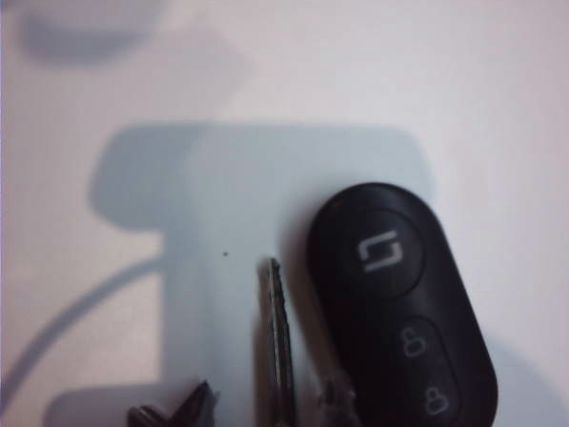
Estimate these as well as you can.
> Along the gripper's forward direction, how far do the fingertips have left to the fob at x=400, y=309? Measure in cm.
0.8 cm in the pointing direction.
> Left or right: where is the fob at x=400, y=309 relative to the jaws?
The answer is right.
